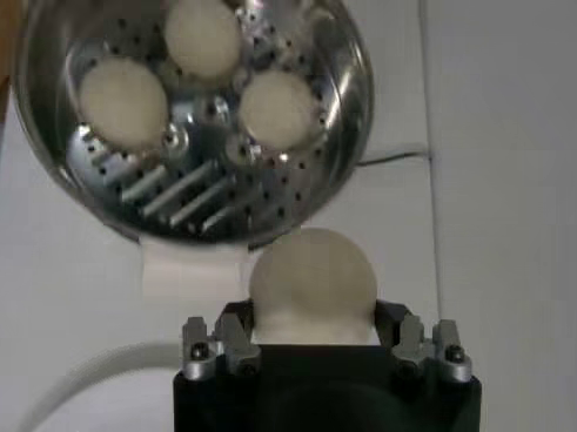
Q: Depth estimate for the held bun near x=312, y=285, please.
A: 21.6 cm
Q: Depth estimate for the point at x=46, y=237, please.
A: 47.7 cm
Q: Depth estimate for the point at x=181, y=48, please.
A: 37.1 cm
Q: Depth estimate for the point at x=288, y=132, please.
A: 37.2 cm
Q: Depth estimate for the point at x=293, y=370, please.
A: 14.9 cm
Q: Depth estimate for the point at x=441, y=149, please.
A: 58.6 cm
